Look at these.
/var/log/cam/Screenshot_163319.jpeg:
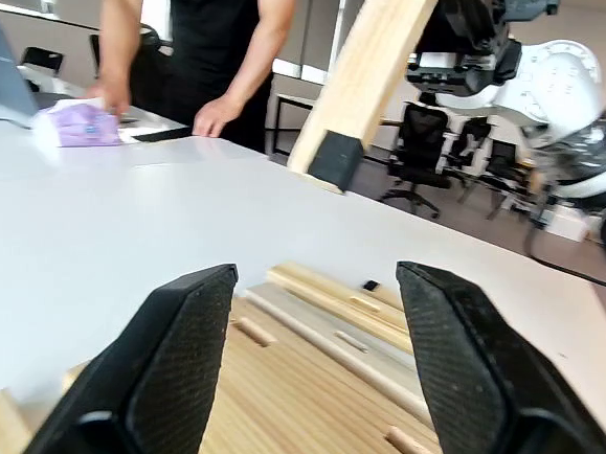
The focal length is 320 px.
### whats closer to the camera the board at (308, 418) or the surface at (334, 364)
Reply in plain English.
the board at (308, 418)

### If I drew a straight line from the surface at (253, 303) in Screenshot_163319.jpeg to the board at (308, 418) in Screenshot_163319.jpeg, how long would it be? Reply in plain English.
Approximately 4.8 inches.

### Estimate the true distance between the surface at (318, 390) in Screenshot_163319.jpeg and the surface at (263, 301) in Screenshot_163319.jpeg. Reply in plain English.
It's about 4.0 inches.

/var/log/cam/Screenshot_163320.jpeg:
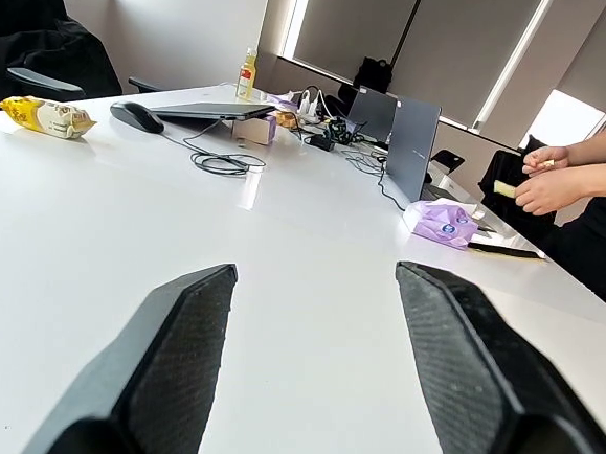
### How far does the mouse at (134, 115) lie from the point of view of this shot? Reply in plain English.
Maybe 24.2 inches.

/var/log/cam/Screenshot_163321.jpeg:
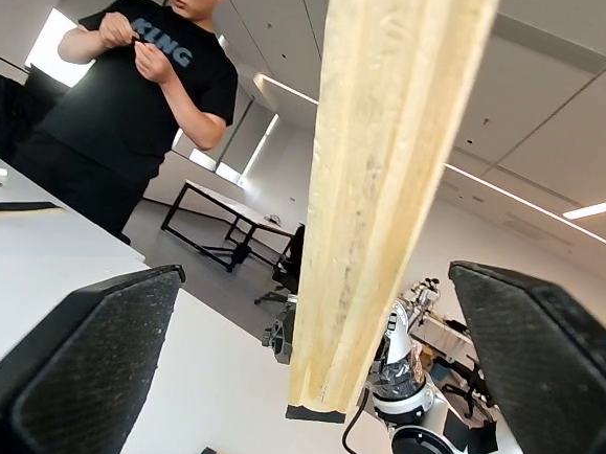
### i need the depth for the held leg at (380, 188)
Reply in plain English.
Looks like 3.6 inches.

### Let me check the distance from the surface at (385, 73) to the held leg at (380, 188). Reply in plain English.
1.1 inches or so.

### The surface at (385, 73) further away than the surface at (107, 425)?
Yes.

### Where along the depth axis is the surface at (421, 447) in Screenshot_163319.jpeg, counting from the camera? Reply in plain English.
The depth is 7.3 inches.

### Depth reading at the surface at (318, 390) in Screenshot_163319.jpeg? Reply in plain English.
8.1 inches.

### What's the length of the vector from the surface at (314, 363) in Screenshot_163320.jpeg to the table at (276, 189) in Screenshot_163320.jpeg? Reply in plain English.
Estimated: 15.3 inches.

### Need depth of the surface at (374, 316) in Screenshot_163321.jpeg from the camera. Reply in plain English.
Roughly 4.8 inches from the viewpoint.

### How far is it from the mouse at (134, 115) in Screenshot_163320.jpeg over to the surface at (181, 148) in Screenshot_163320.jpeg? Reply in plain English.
The distance is about 4.1 inches.

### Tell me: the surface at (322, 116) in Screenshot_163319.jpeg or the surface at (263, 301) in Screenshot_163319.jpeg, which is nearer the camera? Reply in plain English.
The surface at (322, 116) in Screenshot_163319.jpeg is in front.

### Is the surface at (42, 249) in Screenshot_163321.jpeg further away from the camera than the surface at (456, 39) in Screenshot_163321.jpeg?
Yes.

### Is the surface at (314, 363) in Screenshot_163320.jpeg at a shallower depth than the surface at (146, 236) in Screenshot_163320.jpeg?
Yes.

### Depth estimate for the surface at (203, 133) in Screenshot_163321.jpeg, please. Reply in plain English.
42.5 inches from the camera.

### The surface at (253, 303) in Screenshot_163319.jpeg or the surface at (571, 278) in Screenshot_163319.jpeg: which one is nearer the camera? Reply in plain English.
That's the surface at (253, 303) in Screenshot_163319.jpeg.

